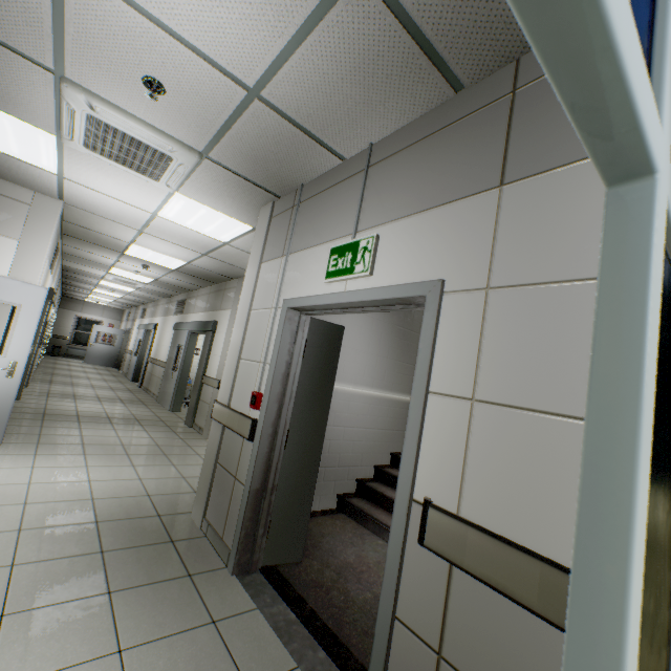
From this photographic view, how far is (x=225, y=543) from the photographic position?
2.75 meters

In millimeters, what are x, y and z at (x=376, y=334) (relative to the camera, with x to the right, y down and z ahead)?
(573, -7, 4641)

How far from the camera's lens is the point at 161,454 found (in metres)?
5.06

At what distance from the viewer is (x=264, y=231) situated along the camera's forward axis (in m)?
3.51

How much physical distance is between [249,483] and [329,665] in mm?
1204

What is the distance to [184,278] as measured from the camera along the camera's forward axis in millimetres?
8125

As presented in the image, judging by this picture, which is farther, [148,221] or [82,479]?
[148,221]

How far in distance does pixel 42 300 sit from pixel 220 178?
10.2 ft

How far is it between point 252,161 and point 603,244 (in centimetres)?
296

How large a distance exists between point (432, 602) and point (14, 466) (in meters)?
4.61

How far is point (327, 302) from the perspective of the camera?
2371mm

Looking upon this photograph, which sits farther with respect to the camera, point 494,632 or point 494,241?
point 494,241

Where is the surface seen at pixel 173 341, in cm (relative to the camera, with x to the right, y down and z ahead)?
(-470, 17, 974)

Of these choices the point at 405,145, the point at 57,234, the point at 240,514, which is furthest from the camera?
the point at 57,234

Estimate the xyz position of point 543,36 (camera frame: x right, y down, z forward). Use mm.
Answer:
(221, -317, 355)

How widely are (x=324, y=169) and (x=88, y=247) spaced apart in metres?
6.48

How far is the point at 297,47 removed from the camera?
5.97 feet

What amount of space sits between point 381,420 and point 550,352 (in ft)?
12.0

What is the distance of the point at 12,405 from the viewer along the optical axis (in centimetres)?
420

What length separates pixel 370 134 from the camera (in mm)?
2332

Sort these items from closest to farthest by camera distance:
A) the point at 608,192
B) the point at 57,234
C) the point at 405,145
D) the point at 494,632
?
1. the point at 608,192
2. the point at 494,632
3. the point at 405,145
4. the point at 57,234

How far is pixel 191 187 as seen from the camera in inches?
140

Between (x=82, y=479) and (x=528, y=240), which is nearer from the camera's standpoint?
(x=528, y=240)
